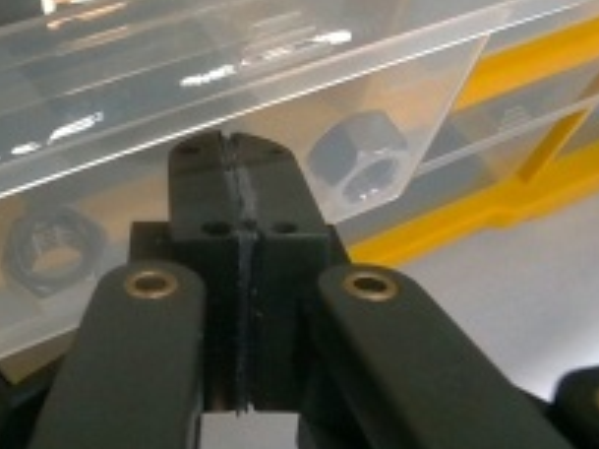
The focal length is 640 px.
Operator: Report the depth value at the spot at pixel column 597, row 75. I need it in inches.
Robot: Roughly 9.2in.
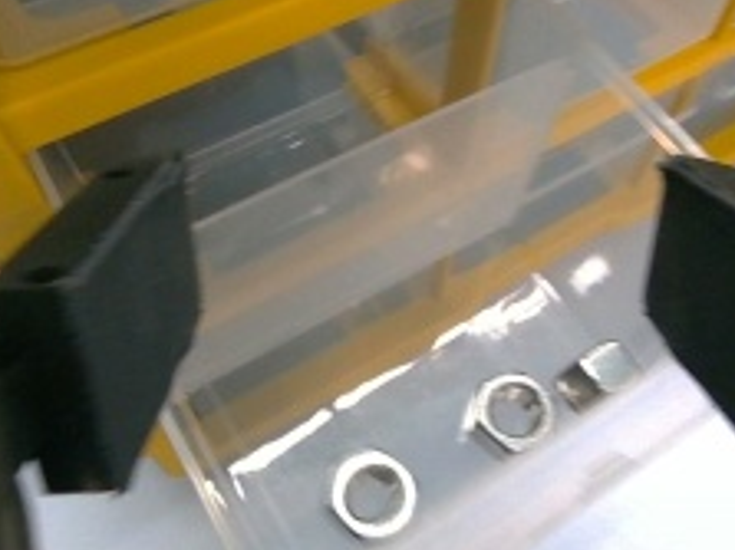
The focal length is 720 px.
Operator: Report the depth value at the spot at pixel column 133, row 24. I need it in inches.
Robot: Roughly 5.4in.
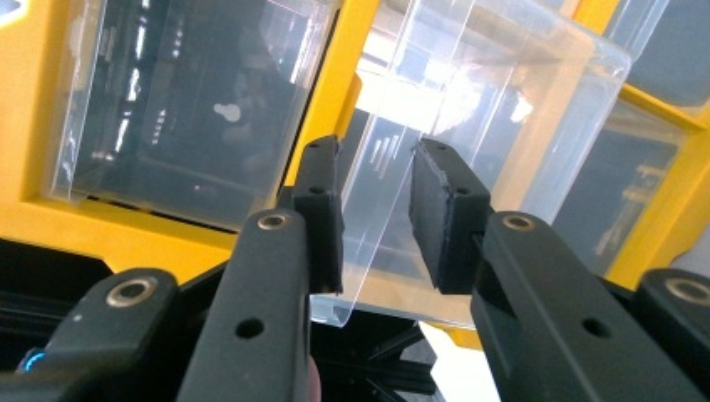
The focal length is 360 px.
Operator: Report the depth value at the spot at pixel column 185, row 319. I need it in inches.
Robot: Roughly 2.7in.
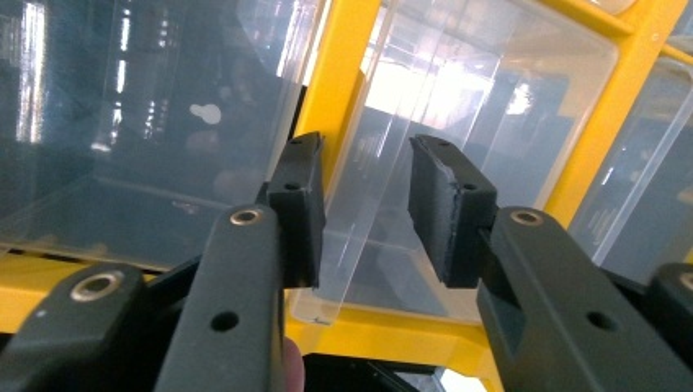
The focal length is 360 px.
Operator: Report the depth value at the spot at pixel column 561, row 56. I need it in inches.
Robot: Roughly 5.0in.
